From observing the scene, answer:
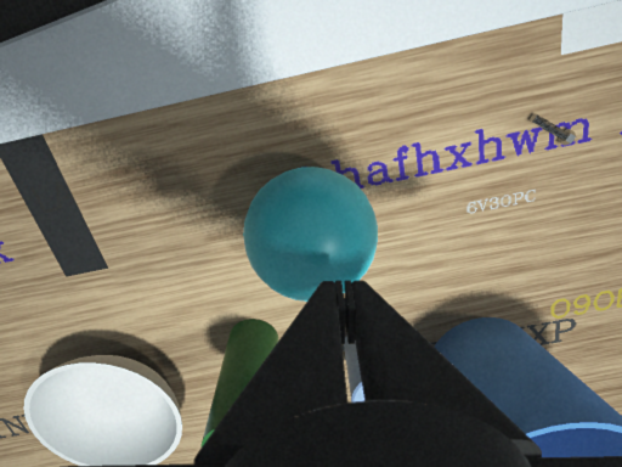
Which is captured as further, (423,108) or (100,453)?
(100,453)

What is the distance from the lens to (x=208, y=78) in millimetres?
179

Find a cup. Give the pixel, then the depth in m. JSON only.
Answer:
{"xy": [533, 388], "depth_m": 0.176}

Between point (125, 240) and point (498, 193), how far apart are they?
0.196 metres

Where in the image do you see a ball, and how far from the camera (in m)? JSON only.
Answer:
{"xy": [310, 231], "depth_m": 0.150}

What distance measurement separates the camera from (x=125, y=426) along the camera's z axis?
0.856ft

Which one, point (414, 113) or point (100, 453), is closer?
point (414, 113)

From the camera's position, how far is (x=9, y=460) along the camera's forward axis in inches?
11.14

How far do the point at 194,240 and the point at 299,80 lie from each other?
9.7 cm

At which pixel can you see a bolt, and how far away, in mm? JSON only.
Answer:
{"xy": [554, 129], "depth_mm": 186}

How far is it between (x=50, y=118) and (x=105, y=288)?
0.305ft

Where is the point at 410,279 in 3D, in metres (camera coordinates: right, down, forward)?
(0.056, 0.026, 0.225)

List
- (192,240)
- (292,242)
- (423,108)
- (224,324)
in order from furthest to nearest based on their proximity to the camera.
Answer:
(224,324) → (192,240) → (423,108) → (292,242)

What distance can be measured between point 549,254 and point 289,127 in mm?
157

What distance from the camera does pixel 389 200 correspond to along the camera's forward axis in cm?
20.5

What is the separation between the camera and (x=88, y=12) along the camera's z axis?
168 millimetres

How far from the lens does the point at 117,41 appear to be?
0.173 m

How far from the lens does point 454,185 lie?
202mm

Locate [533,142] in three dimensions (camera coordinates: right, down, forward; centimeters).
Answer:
(10.8, -4.4, 19.4)

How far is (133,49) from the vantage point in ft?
0.571

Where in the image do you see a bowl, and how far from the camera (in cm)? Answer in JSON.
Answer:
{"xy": [105, 412], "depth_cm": 25.9}
